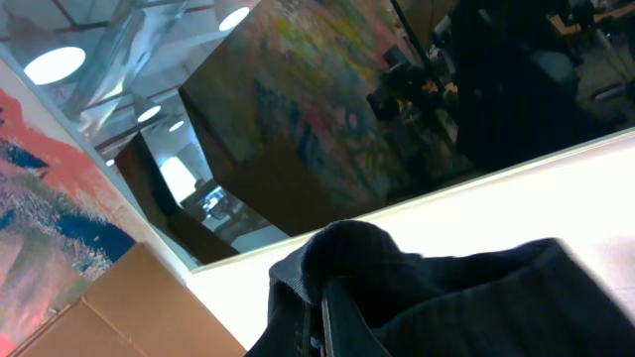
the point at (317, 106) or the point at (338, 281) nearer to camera the point at (338, 281)
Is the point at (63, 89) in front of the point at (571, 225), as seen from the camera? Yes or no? no
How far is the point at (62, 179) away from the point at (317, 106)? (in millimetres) 811 mm
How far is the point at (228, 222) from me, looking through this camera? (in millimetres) 907 mm
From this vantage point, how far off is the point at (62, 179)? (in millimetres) 937 mm
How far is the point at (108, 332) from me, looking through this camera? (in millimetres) 894 mm
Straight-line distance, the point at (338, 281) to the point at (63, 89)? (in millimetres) 1186 mm
